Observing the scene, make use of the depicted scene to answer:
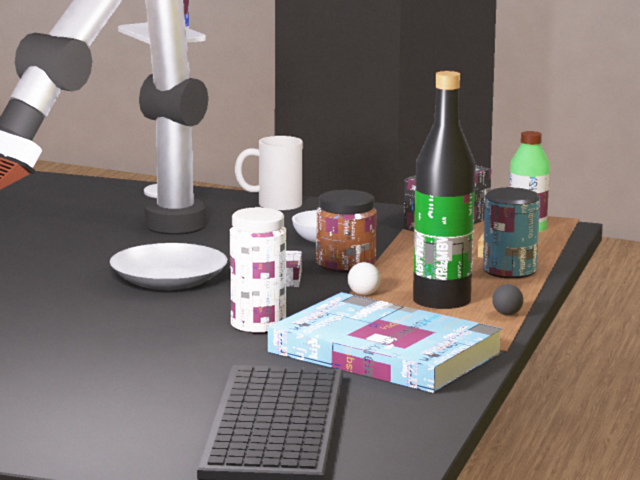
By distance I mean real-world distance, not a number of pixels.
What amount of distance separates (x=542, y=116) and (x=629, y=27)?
358mm

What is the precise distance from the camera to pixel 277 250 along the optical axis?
2.411 metres

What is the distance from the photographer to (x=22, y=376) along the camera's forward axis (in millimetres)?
2295

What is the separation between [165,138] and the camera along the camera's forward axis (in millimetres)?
2818

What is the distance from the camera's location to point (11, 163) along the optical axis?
2.496 m

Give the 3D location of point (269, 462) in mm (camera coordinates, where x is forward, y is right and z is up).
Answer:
(2020, -52, -229)

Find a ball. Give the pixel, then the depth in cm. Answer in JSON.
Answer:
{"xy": [364, 278], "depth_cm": 255.7}

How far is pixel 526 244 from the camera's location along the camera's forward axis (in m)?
2.639

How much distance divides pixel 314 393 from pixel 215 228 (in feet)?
2.307

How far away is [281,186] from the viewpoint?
2958 mm

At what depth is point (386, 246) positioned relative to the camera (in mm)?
2795

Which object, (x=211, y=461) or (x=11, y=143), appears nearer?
(x=211, y=461)

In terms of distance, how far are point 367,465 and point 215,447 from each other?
0.160 meters

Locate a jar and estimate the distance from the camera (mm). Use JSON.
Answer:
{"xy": [258, 269], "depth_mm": 2408}

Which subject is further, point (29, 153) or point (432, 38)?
point (432, 38)

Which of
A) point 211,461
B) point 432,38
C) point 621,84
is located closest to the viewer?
point 211,461

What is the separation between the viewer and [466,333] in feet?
7.709

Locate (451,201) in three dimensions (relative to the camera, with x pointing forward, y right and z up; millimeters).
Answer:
(2489, 167, 49)

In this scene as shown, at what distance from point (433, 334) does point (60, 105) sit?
392.7 cm
